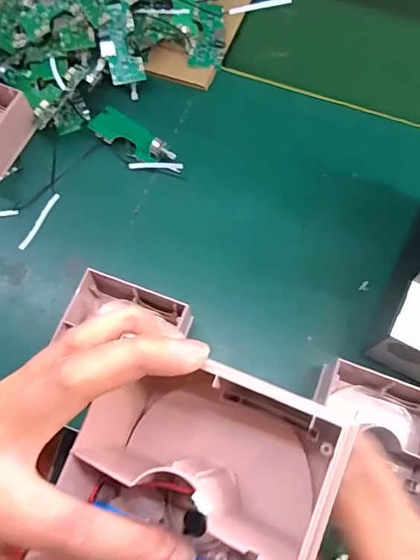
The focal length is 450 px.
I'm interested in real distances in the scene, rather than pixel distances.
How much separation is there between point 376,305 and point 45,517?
0.354m

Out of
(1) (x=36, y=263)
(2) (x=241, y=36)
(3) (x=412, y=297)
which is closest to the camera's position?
(3) (x=412, y=297)

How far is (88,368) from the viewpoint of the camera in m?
0.165

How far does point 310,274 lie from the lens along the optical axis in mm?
471

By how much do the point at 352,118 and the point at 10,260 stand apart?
39.6 cm

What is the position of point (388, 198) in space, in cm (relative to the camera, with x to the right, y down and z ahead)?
(18.8, -8.6, 47.1)

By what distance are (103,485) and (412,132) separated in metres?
0.445

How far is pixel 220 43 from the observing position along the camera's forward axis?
0.536 metres

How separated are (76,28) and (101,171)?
161 mm

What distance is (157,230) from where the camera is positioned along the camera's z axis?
1.615 ft

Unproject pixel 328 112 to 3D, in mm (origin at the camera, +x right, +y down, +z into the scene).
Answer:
(132, -186, 497)

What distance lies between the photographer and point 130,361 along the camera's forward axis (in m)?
0.165

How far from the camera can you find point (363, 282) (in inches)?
17.59

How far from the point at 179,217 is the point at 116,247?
76 mm

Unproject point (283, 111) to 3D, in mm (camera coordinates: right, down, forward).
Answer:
(83, -191, 507)

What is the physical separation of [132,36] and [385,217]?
1.145 feet

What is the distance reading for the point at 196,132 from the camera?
20.35 inches

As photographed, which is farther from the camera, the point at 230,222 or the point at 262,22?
the point at 262,22

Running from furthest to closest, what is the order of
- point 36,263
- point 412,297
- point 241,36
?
point 241,36, point 36,263, point 412,297

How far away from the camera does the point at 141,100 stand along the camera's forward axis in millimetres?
523

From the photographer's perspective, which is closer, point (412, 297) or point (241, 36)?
point (412, 297)

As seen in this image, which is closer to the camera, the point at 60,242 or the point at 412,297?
the point at 412,297

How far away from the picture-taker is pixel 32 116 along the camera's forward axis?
0.495 m
